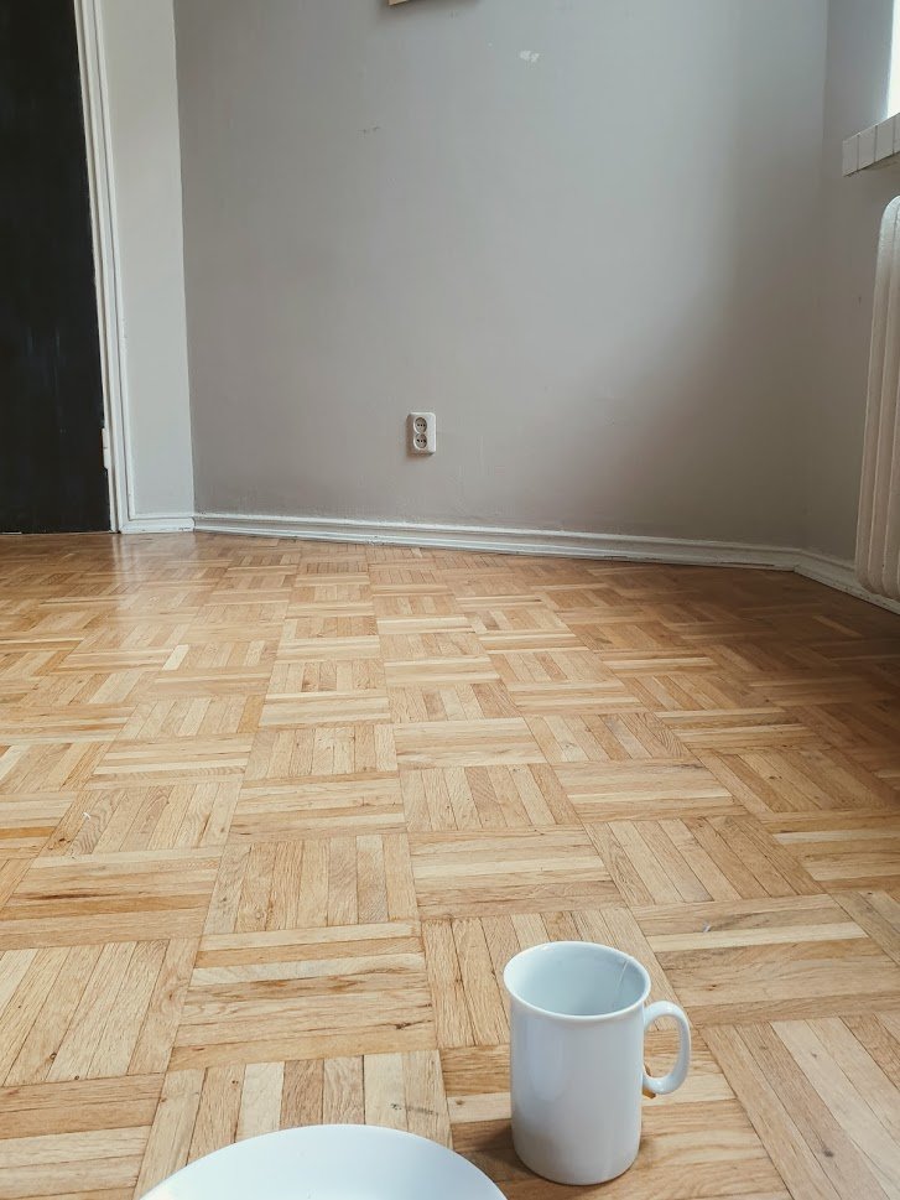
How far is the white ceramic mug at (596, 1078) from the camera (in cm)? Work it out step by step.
Edge pixels: (593, 942), (593, 1185)
True size ≈ 12.1 cm
Apparent size = 1185 - 942 = 243 px
Focal length ≈ 1080 px
Depth = focal length × true size / apparent size = 1080 × 12.1 / 243 = 53.8 cm
